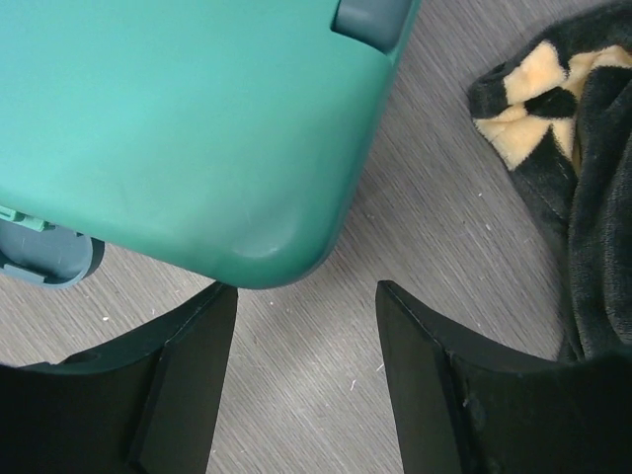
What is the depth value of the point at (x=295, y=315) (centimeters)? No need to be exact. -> 26 cm from the camera.
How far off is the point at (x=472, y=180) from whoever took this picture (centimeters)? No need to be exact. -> 25 cm.
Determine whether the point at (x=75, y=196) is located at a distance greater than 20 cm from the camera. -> no
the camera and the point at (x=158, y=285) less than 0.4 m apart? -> yes
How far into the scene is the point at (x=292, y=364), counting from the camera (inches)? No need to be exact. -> It's 10 in away.
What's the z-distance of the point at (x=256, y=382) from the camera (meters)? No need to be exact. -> Its depth is about 0.26 m.
